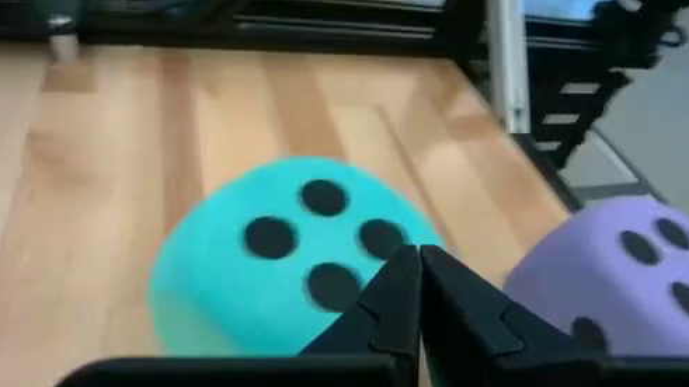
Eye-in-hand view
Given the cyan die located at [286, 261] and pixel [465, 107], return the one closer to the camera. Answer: cyan die located at [286, 261]
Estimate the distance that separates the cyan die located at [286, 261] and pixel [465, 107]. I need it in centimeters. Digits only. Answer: 27.7
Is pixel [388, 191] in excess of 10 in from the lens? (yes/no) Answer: No.
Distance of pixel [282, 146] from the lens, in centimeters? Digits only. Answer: 29.6
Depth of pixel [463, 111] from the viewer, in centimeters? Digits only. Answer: 36.7
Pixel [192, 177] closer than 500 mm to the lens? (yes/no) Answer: Yes.
